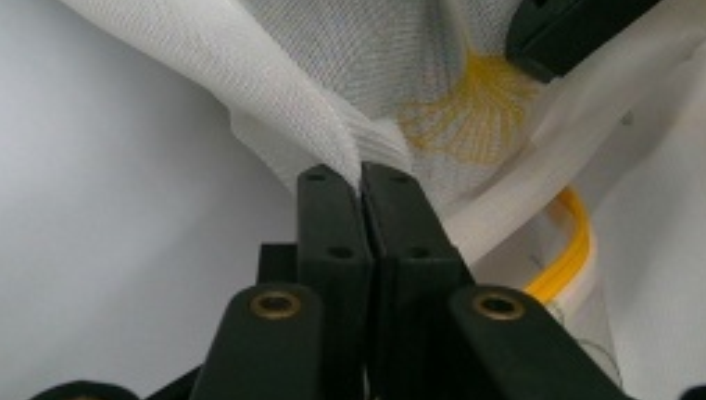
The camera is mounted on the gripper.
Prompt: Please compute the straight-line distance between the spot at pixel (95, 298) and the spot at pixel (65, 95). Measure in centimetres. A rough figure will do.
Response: It comes to 6 centimetres.

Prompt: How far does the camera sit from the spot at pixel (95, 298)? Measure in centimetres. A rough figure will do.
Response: Somewhere near 14 centimetres.

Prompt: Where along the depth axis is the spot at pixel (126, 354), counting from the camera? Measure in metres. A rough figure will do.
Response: I'd say 0.14 metres.

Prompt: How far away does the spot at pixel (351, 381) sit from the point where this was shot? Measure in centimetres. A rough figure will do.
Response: The spot at pixel (351, 381) sits about 8 centimetres away.

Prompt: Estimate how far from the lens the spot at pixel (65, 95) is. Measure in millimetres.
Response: That's 160 millimetres.

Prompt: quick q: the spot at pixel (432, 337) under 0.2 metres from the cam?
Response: Yes

